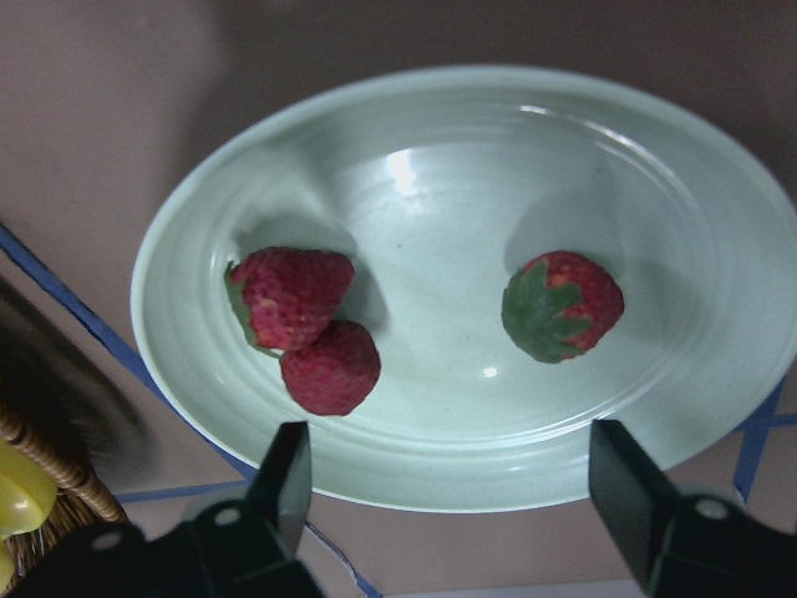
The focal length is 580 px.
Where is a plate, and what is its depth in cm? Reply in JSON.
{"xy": [443, 175], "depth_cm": 15.1}
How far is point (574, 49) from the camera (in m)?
0.133
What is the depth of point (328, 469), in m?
0.241
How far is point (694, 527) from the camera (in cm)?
10.6
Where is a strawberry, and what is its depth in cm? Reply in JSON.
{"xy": [563, 302], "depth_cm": 15.5}
